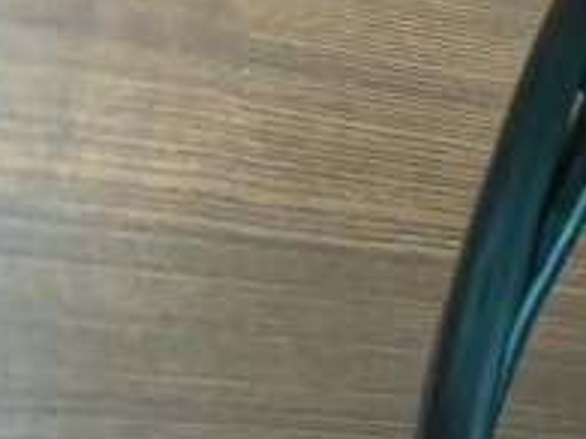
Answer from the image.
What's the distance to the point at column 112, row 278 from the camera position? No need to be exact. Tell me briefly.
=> It's roughly 30 cm from the lens.
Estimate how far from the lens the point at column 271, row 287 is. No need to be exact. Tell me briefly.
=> 31 cm, roughly.
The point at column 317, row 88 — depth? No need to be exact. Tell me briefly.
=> Roughly 31 cm.
